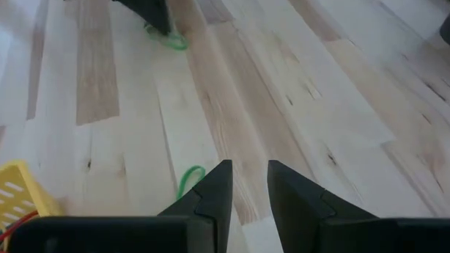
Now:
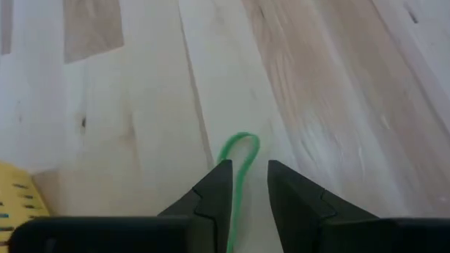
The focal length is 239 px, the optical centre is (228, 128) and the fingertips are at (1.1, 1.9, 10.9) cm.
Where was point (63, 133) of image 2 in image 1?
[73, 172]
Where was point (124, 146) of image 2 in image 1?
[118, 179]
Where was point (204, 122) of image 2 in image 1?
[171, 160]
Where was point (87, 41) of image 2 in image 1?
[93, 111]
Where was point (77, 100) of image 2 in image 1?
[84, 150]
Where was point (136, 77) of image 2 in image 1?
[127, 135]
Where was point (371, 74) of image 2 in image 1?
[269, 132]
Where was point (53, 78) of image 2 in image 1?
[67, 136]
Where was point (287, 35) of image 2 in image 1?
[223, 111]
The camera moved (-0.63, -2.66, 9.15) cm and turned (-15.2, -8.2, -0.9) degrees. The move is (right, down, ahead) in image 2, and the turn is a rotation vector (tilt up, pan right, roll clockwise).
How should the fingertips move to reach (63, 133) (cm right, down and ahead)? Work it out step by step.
Same point in image 1: (73, 172)
Lens distortion: small
Corrected for the turn = (73, 172) rotated by (15.2, 8.2, 0.9) degrees = (119, 105)
Disparity in x = 119 - 63 = 56 px
Pixels from centre = 119 - 228 = -109 px
Depth = (focal length × move right - pixels from centre × move ahead) / disparity = (239 × (-0.63) - (-109) × 9.15) / 56 = (-150.57 - (-997.35)) / 56 = 846.78 / 56 = 15.1 cm
Right of the camera ≈ -10.6 cm
Down from the camera ≈ 0.4 cm
From the fingertips = (right, down, depth) - fingertips = (-10.6, 0.4, 15.1) - (1.1, 1.9, 10.9) = (-11.7, -1.5, 4.2) cm
Between the fingers? no
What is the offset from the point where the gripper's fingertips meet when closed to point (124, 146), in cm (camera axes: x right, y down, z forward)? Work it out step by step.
Same point in image 1: (118, 179)
Lens distortion: small
Corrected for the turn = (118, 179) rotated by (15.2, 8.2, 0.9) degrees = (159, 112)
Disparity in x = 159 - 124 = 35 px
Pixels from centre = 159 - 228 = -69 px
Depth = (focal length × move right - pixels from centre × move ahead) / disparity = (239 × (-0.63) - (-69) × 9.15) / 35 = (-150.57 - (-631.35)) / 35 = 480.78 / 35 = 13.7 cm
Right of the camera = (x - centre x) × depth / focal length = (124 - 228) × 13.7 / 239 = -6.0 cm
Down from the camera = (y - centre y) × depth / focal length = (146 - 128) × 13.7 / 239 = 1.0 cm
From the fingertips = (right, down, depth) - fingertips = (-6.0, 1.0, 13.7) - (1.1, 1.9, 10.9) = (-7.1, -0.9, 2.8) cm
Between the fingers? no
